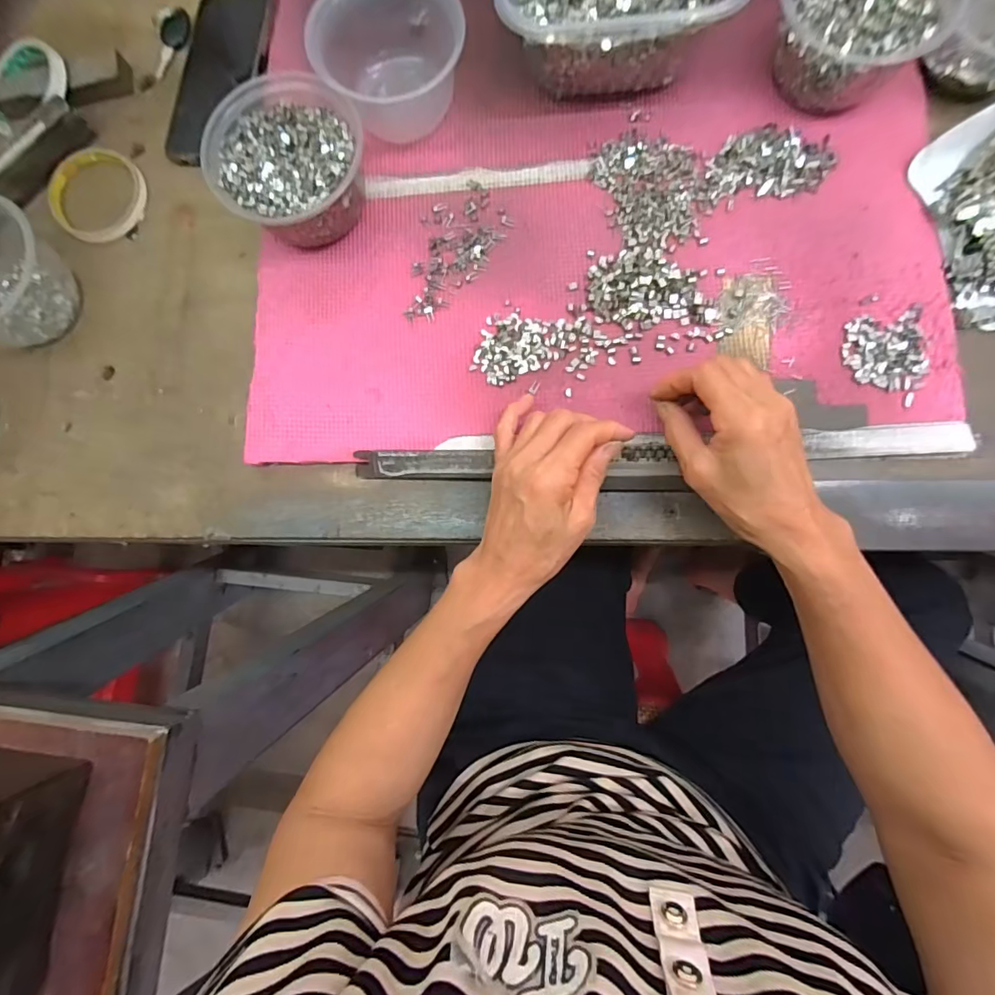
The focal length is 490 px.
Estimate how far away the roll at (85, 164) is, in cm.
43.7
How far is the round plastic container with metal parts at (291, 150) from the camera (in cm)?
38.1
